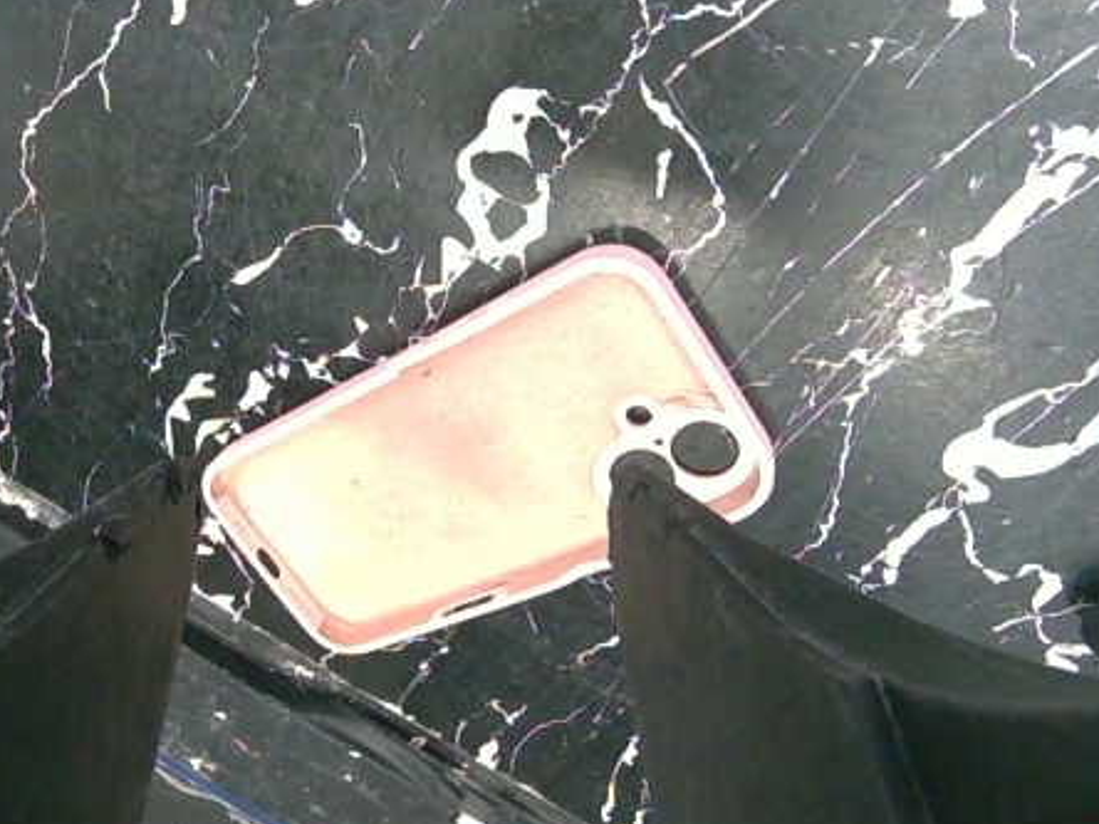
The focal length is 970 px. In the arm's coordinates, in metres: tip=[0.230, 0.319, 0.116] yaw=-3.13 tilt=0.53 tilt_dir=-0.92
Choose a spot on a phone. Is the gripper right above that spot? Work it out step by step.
Phone: pixel (426, 496)
Spot straight below the gripper: (531, 282)
Gap right in the image ≈ -0.028 m
Gap up in the image ≈ -0.071 m
Image right, in the arm's axes = (cos(yaw), sin(yaw)) = (cos(-3.13), sin(-3.13)) = (-1.000, -0.012)
Image up, in the arm's axes = (-sin(yaw), cos(yaw)) = (0.012, -1.000)
Move = gap right × image right + gap up × image up = -0.028 × (-1.000, -0.012) + (-0.071) × (0.012, -1.000) = (0.027, 0.071) m
Target = tip + move = (0.230, 0.319) + (0.027, 0.071) = (0.257, 0.390) m
Distance to move = √(0.027² + 0.071²) = 0.076 m
Lined up (within 0.02 m)? 0.076 ≥ 0.02, so no
